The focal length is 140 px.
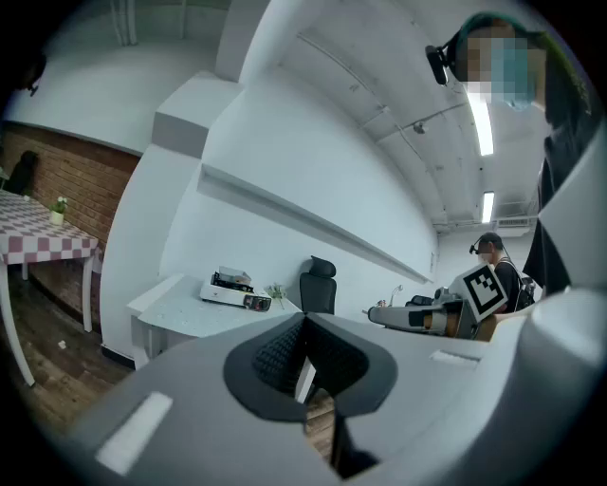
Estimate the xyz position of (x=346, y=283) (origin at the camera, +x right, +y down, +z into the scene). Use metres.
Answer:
(0.483, 0.445, 1.524)

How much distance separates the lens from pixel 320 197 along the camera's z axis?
118.9 cm

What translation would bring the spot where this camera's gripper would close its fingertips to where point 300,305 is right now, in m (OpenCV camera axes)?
(-0.036, 0.499, 1.108)

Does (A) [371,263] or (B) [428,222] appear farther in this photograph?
(B) [428,222]

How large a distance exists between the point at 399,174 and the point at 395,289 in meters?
2.036

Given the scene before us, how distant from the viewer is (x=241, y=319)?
1.655ft

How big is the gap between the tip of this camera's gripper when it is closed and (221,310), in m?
0.577

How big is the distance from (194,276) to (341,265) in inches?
52.63

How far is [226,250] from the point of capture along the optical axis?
0.953 m

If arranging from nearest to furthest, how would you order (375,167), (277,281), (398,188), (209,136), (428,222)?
(209,136) < (277,281) < (375,167) < (398,188) < (428,222)

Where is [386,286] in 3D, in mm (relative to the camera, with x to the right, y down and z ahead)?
(1275, 656, 1965)

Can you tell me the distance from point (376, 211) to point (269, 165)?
1.327m

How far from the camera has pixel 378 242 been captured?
1.617 metres

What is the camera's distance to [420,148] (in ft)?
5.191

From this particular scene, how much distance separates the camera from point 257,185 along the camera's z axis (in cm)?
92.4

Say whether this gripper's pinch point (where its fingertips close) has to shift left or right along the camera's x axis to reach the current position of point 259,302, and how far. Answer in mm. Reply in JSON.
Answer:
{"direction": "left", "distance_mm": 217}

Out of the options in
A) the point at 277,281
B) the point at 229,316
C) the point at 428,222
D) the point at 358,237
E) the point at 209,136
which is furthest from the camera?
the point at 428,222

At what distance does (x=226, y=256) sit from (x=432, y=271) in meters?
4.597

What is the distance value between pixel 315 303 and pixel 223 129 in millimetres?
1476

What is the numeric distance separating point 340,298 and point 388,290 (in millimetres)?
1090

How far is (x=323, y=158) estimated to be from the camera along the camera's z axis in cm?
124.5

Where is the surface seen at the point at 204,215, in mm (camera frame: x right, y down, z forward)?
(-698, -195, 884)

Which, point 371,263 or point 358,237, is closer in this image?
point 358,237

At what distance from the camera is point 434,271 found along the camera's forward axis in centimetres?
316.0

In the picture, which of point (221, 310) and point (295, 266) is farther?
point (295, 266)

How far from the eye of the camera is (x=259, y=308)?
2.091ft

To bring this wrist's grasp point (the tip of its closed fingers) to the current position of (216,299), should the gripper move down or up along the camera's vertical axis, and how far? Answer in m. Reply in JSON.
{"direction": "down", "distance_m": 0.192}
